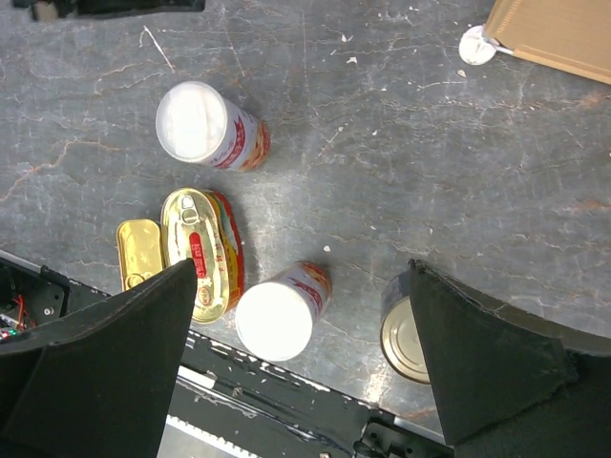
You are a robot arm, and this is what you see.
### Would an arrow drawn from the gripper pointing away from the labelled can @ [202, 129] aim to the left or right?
right

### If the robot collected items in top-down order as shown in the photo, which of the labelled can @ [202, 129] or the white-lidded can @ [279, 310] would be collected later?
the white-lidded can

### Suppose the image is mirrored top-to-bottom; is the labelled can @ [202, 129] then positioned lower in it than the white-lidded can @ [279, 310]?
yes

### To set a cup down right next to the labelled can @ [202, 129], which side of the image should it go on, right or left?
left

